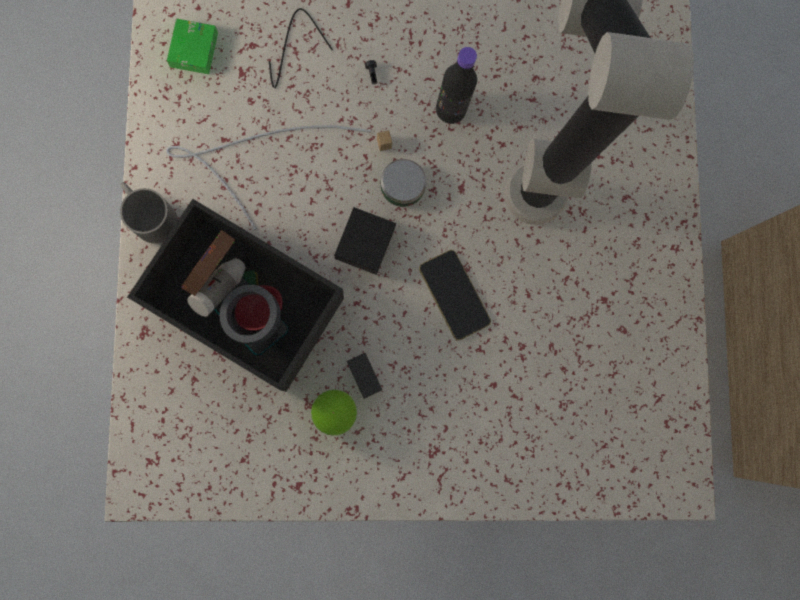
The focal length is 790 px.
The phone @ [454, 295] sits 1.46 meters from the camera.
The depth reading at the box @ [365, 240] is 1.43 meters.
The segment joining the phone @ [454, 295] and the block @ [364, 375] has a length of 0.22 meters.
